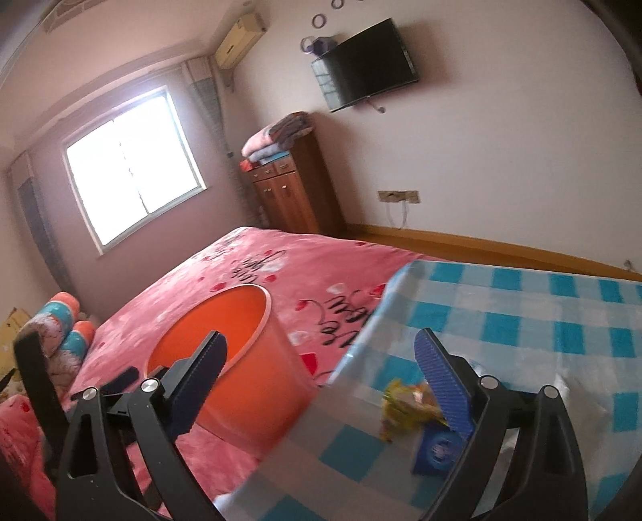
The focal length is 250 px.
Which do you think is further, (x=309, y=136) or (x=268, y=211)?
(x=268, y=211)

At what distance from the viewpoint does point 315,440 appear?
0.773 feet

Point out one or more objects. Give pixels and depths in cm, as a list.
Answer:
- yellow wrapper [405, 405]: 20.7 cm

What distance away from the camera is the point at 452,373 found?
74 millimetres

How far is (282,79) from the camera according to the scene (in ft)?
5.593

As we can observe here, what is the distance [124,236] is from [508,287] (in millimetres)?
2891

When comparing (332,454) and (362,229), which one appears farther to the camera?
(362,229)

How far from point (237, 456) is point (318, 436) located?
22.7 centimetres

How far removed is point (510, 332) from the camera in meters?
0.257

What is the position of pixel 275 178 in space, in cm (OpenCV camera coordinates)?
(-43.5, -79.5, 213.0)

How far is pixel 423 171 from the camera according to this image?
4.574 ft

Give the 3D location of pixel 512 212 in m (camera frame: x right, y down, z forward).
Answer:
(1.071, -0.303, 1.072)

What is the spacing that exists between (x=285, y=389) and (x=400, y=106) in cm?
155.1

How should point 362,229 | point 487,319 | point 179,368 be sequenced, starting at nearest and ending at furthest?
point 179,368
point 487,319
point 362,229

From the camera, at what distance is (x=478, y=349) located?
26.2 cm

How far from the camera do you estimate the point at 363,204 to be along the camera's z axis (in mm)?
1962

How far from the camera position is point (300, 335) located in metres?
0.586

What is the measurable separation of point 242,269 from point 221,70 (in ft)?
8.545
